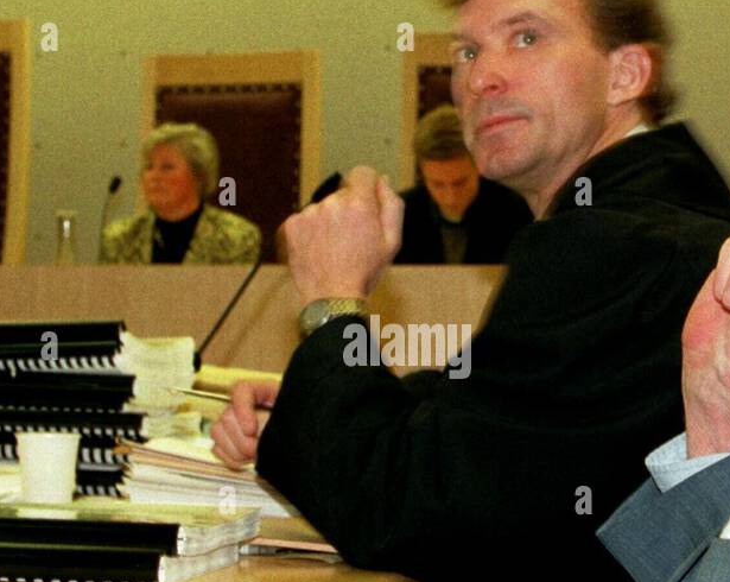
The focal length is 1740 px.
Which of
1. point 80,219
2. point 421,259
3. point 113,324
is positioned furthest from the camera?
point 80,219

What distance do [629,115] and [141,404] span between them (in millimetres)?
662

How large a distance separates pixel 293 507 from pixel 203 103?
3.08 m

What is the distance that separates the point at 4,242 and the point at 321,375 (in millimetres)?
3077

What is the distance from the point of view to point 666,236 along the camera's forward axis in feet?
5.37

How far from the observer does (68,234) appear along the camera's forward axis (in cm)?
392

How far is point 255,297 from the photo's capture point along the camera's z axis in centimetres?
277

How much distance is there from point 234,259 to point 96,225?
1.85 metres

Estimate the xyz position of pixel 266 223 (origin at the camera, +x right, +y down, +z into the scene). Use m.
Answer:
(-0.27, -0.18, 4.76)

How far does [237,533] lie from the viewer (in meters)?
1.62

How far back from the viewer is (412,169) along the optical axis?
491 cm

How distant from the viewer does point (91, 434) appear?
2.03m

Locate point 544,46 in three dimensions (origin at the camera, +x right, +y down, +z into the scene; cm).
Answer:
(20, -28, 200)

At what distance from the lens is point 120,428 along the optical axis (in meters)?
2.04

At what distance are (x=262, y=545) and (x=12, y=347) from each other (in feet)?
1.83

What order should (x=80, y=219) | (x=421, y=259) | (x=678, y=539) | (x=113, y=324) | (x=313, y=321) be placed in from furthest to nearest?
(x=80, y=219)
(x=421, y=259)
(x=113, y=324)
(x=313, y=321)
(x=678, y=539)

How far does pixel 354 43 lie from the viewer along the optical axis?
6.11 m

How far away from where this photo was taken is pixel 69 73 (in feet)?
20.9

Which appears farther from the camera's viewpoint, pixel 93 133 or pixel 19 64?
pixel 93 133

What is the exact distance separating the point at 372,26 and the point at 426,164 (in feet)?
5.02

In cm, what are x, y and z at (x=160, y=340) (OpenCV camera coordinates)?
(-25, 6, 211)

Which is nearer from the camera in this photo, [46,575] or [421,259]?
[46,575]

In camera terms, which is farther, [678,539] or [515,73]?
[515,73]
